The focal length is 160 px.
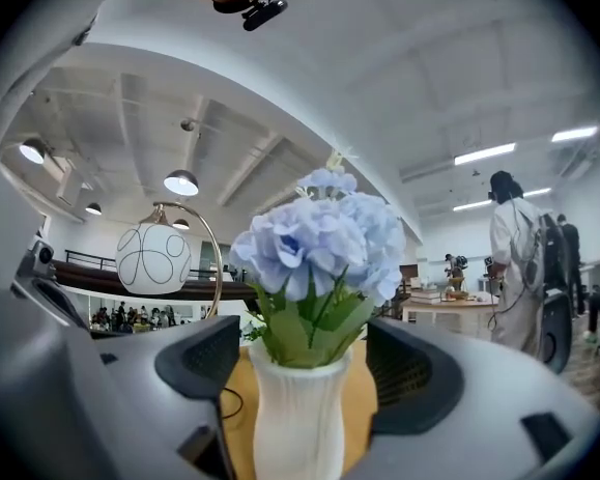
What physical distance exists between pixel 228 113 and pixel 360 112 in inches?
81.85

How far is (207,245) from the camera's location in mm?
5559

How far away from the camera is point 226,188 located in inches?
177.63

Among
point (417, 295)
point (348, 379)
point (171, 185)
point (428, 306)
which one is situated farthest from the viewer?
point (171, 185)

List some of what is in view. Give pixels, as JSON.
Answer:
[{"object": "white ribbed vase", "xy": [298, 434]}, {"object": "blue flowers", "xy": [319, 240]}]

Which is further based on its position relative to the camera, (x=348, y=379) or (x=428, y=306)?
(x=428, y=306)

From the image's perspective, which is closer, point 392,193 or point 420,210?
point 392,193

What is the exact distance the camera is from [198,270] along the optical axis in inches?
202.12

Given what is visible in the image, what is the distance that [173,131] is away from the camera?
2.094 m

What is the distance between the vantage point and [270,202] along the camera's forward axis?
17.489ft

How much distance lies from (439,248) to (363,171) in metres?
4.593

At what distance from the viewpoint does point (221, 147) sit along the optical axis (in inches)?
112.52

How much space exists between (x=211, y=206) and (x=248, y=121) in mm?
4293

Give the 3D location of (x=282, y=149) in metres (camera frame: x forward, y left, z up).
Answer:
(2.961, 0.360, 1.865)

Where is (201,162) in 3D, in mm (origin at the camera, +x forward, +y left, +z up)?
(3215, 2391, 1910)

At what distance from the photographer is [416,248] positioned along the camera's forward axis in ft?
15.060

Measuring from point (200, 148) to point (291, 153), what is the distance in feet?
6.570

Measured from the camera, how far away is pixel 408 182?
322.2 centimetres
